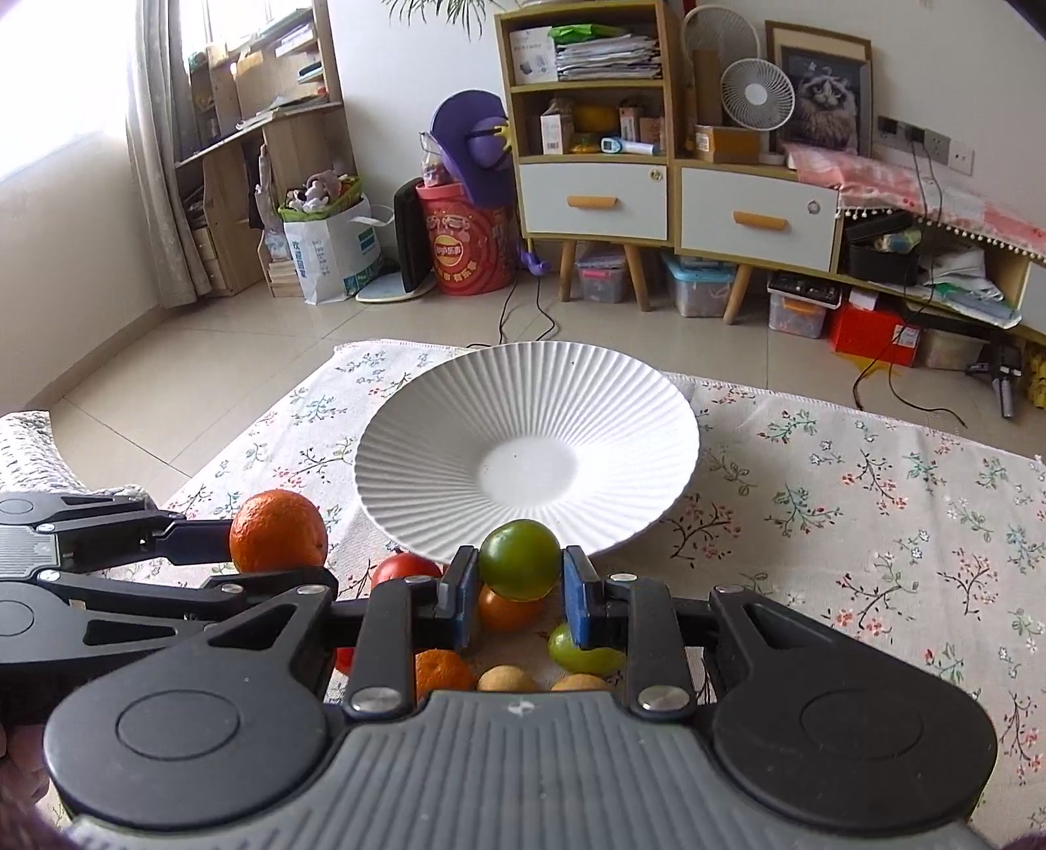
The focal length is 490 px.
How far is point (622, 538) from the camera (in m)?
0.214
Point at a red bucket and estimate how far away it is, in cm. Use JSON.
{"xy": [474, 243], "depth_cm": 125.5}
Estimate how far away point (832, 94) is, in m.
0.753
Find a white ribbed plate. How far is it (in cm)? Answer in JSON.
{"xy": [575, 438], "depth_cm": 31.9}
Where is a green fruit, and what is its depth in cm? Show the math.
Pixel: (521, 556)
Edges: (519, 520), (519, 601)
Size in pixels = 601 − 520 = 81 px
True size ≈ 2.4 cm
Distance = focal length × true size ÷ size in pixels = 490 × 2.4 ÷ 81 = 14.5 cm
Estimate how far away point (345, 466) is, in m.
0.341
